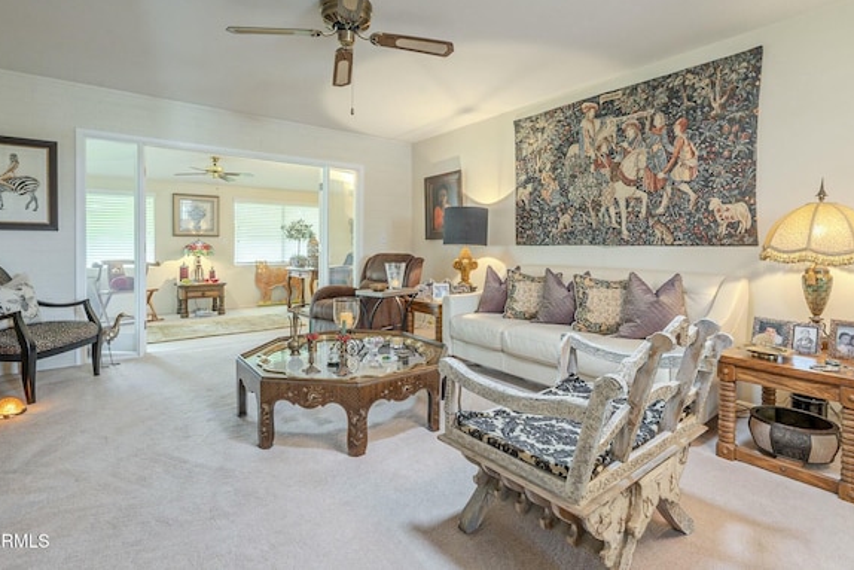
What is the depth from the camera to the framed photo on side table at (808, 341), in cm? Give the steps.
Edges: (806, 323), (806, 355)
Real size across the view ≈ 16.8 cm
Size in pixels = 355 − 323 = 32 px
Focal length ≈ 430 px
Depth = focal length × real size / size in pixels = 430 × 16.8 / 32 = 225.8 cm
